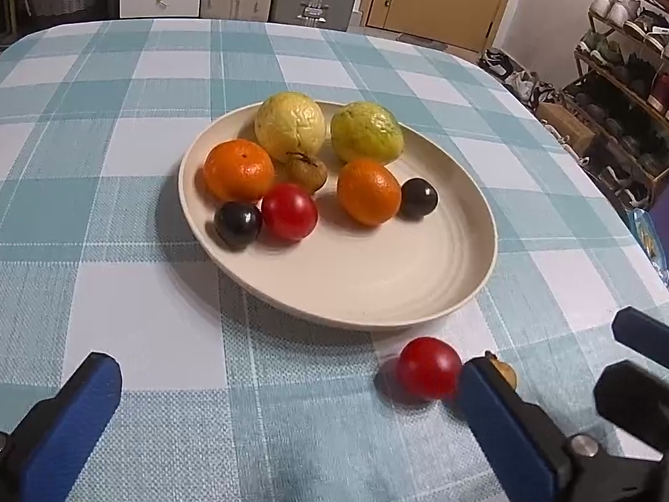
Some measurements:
Query: Give me the width of the yellow-green fruit at x=290, y=123, please.
Result: Approximately 5.2 centimetres.
Query: distance from the brown fruit at x=305, y=170 to the plate at x=400, y=274?
Result: Approximately 9.6 centimetres.
